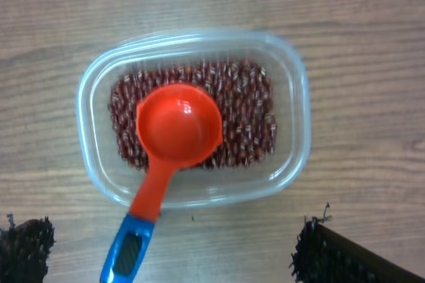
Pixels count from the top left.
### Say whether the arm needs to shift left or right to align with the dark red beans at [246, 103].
With the gripper as reference, the dark red beans at [246, 103] sits to the right.

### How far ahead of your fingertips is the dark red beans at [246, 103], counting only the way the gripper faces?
The approach-axis offset between the TCP and the dark red beans at [246, 103] is 12.9 centimeters.

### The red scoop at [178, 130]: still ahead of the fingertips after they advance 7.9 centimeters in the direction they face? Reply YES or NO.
YES.

